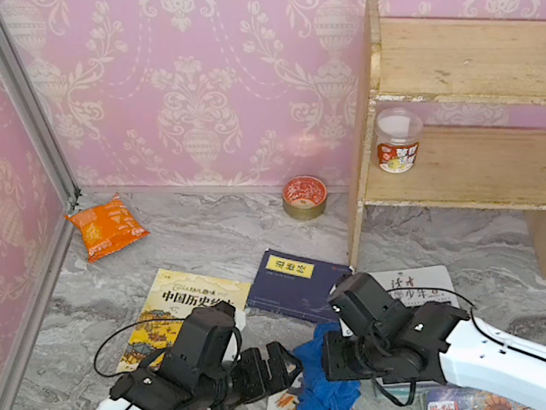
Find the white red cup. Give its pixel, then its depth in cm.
(399, 131), 94.5 cm
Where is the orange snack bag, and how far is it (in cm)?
(107, 230), 111.2 cm
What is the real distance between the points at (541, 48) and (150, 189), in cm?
85.6
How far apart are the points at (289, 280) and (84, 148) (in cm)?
55.1
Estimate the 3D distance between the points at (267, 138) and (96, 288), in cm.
46.6
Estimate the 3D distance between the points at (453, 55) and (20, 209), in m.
0.858
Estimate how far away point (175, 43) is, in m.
1.001
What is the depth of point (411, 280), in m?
1.071
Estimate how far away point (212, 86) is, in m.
1.066
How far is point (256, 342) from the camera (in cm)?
99.1
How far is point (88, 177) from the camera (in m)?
1.259
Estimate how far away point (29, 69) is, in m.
1.044
